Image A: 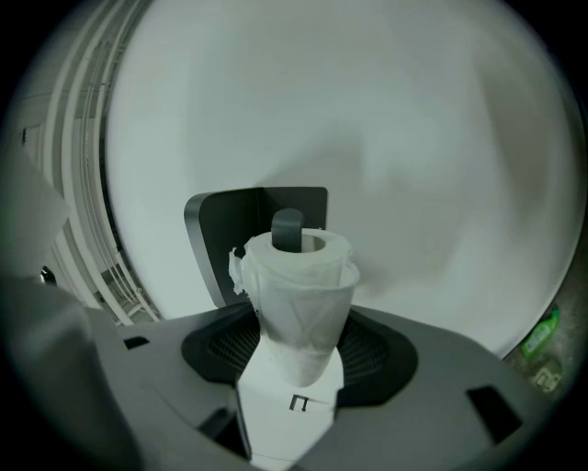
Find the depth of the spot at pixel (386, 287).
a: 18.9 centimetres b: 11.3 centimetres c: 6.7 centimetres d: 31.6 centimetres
a
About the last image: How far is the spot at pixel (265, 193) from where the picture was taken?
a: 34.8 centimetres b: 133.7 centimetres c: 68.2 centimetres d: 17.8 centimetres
d
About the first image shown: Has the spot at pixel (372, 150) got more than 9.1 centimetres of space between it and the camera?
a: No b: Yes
b
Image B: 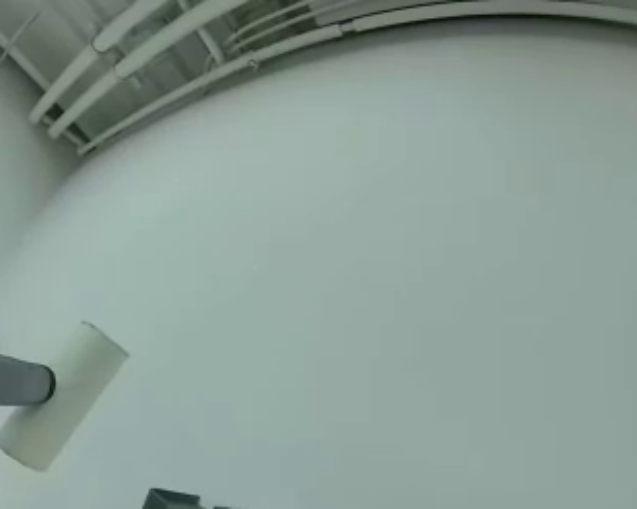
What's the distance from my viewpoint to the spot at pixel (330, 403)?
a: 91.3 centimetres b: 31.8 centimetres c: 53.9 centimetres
b
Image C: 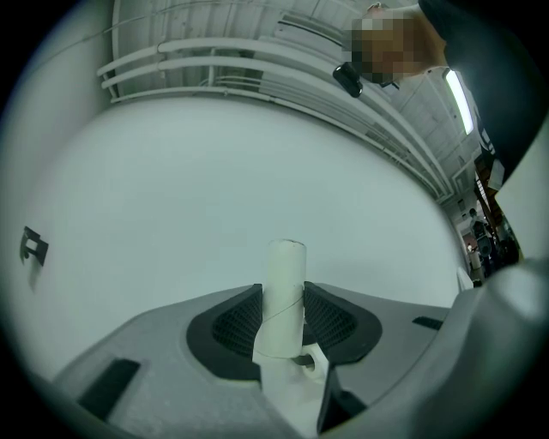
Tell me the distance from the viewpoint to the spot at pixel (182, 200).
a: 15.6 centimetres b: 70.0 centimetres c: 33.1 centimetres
c
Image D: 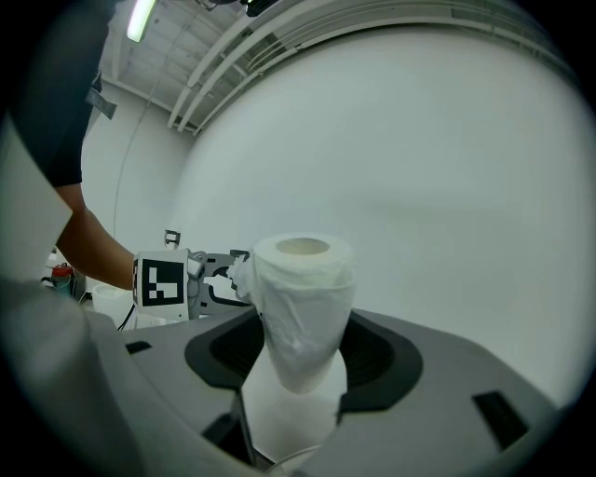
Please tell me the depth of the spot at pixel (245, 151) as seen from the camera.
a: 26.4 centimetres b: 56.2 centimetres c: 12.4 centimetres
b
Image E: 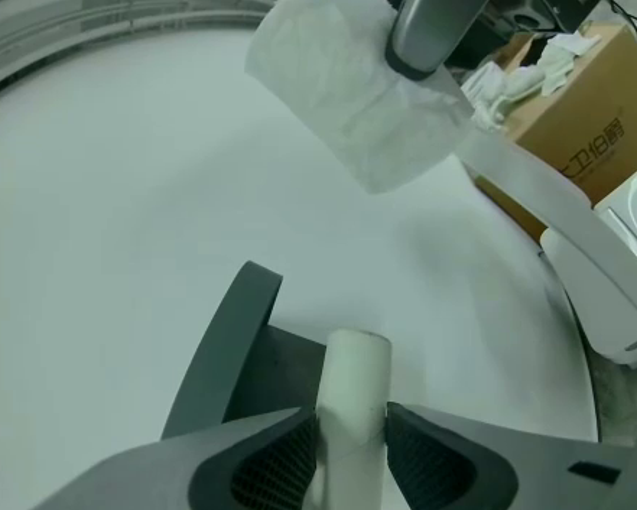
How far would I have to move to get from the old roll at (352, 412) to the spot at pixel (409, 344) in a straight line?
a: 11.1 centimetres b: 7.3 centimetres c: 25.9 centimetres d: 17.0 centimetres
d
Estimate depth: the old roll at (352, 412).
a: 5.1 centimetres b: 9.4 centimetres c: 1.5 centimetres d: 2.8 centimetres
b
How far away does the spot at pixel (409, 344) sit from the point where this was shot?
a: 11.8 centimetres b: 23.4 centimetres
b
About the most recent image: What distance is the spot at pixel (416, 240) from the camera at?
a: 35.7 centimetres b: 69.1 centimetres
a
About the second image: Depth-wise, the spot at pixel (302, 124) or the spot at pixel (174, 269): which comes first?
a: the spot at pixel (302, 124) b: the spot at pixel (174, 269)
b
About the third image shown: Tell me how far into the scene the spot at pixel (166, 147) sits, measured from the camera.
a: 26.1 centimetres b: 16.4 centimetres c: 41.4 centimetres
c
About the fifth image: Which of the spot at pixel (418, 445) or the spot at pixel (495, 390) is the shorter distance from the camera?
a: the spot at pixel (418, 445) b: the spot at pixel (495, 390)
a
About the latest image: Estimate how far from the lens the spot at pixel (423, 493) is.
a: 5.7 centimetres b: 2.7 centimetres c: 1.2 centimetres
a
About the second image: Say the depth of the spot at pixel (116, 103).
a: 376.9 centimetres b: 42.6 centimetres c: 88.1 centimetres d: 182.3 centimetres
d
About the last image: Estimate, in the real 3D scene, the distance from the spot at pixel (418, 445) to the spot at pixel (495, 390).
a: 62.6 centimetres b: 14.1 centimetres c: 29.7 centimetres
c
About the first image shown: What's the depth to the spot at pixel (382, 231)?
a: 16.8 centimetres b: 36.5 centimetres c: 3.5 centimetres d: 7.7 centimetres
a
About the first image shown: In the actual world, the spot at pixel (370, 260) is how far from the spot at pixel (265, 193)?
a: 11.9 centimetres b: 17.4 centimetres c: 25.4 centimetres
b
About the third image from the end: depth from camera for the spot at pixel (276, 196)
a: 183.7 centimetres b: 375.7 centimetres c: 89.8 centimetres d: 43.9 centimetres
d
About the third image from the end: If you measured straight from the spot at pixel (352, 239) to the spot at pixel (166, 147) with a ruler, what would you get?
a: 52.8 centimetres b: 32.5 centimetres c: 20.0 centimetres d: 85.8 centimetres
d
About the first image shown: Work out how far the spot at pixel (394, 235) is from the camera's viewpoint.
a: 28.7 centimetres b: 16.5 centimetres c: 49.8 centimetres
b
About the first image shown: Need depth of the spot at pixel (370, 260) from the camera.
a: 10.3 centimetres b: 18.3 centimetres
b
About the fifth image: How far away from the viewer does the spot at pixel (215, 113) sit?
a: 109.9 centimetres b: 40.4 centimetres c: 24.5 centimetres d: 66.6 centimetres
b
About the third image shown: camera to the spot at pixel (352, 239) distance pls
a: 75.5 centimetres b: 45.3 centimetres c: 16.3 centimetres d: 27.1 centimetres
b
